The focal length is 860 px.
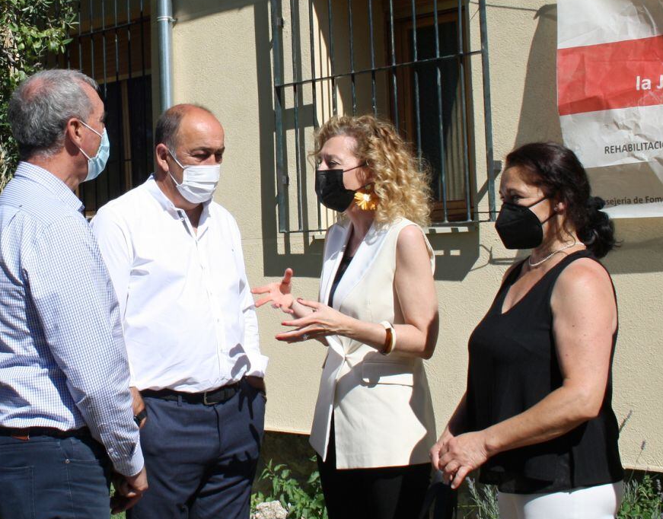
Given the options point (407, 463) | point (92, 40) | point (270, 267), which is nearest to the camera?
point (407, 463)

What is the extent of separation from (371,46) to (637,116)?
167 cm

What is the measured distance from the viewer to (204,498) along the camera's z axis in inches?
120

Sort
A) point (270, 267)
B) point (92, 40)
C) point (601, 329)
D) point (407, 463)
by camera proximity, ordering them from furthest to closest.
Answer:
1. point (92, 40)
2. point (270, 267)
3. point (407, 463)
4. point (601, 329)

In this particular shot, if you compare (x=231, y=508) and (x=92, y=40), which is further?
(x=92, y=40)

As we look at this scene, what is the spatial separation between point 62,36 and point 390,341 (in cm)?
396

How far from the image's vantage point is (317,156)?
328 cm

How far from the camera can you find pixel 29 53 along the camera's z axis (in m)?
5.56

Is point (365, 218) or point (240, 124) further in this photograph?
point (240, 124)

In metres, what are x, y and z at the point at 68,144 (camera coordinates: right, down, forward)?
(-0.75, -0.33, 2.46)

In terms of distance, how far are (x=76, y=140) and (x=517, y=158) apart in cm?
132

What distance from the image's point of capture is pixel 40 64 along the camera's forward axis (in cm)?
599

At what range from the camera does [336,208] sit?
10.3 feet

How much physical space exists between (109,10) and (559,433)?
578cm

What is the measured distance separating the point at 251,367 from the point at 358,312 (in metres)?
0.48

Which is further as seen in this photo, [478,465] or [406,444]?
[406,444]

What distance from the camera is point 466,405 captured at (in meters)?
2.79

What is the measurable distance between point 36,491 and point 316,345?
3.09 meters

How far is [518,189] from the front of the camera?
2.60m

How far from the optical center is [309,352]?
5330mm

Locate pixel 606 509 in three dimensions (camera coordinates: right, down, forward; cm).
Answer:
(76, 69, 238)

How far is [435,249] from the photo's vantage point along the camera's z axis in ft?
15.5

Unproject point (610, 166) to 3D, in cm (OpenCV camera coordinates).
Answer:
(129, -43, 397)
